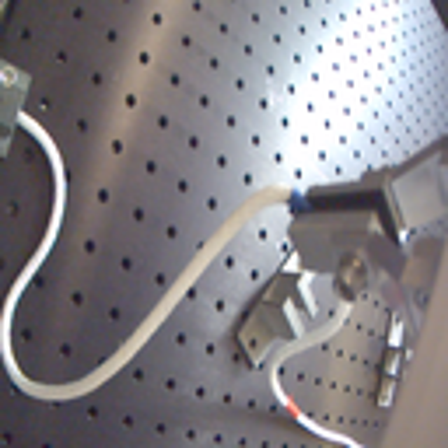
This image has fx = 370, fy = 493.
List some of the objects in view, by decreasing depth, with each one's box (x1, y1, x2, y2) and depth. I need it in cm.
- metal bracket: [238, 252, 318, 368], 27.5 cm
- metal bracket: [0, 60, 32, 158], 14.7 cm

